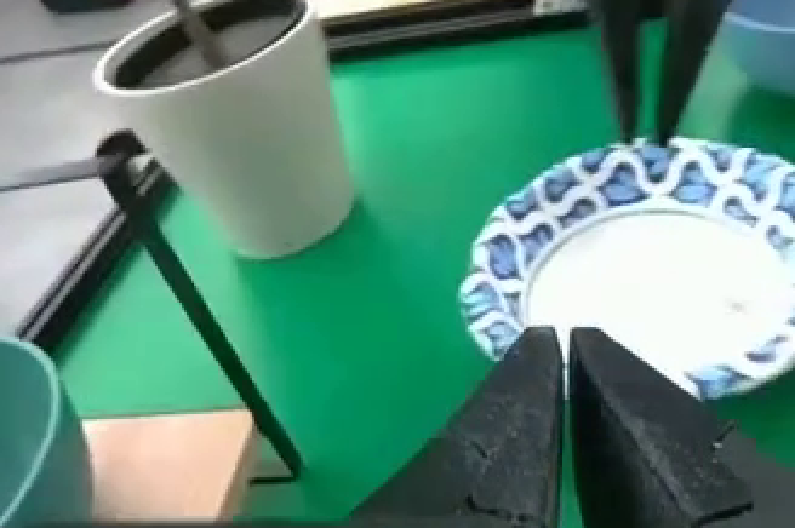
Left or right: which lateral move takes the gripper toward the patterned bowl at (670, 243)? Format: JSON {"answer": "right"}
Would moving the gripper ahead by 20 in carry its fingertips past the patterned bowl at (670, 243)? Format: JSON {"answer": true}
